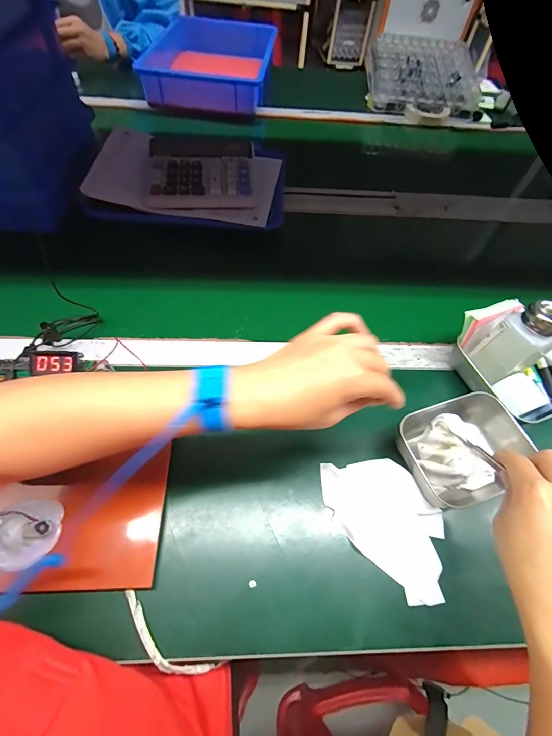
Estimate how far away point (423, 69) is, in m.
0.831
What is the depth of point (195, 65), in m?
0.830
